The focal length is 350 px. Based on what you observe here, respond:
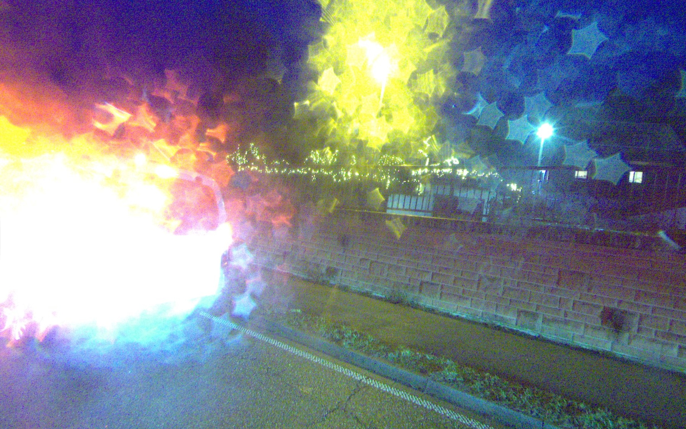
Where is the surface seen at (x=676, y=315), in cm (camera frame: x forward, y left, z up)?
(486, -458, -121)

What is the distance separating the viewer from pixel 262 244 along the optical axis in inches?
361

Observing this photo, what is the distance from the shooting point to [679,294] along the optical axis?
4.86 m

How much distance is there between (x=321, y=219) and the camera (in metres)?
8.20

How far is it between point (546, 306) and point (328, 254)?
4.35 m

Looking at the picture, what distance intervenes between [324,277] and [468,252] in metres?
3.19

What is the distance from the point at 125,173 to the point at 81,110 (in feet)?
1.98

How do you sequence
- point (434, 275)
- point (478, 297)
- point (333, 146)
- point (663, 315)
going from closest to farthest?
point (663, 315) < point (478, 297) < point (434, 275) < point (333, 146)

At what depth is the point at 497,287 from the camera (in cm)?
608

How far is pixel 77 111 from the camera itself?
3.03 meters

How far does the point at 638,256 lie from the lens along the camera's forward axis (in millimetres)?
5159

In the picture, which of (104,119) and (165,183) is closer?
(104,119)

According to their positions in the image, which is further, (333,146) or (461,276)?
(333,146)

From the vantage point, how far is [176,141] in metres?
3.62

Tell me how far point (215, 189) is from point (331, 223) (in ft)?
13.5

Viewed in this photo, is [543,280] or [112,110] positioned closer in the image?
[112,110]

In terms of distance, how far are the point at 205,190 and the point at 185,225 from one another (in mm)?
533

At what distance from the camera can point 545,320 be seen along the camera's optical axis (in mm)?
5669

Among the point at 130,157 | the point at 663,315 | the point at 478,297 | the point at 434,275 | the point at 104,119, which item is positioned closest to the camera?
the point at 104,119

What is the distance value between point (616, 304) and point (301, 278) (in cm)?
585

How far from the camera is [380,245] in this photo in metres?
7.35

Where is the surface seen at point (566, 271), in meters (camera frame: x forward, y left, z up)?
(5.56, -3.50, -0.72)

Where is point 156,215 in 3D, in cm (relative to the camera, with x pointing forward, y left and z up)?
(333, 178, 8)
